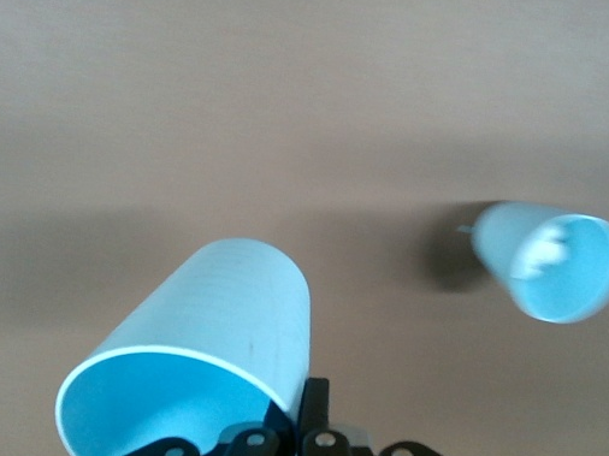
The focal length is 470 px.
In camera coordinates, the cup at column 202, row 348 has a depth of 4.7 in.
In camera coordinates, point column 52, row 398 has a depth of 14.7 in.
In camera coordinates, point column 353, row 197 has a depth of 13.7 in.
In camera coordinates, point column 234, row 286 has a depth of 5.9 in.
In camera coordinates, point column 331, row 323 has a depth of 14.9 in.
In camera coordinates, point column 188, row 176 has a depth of 13.1 in.
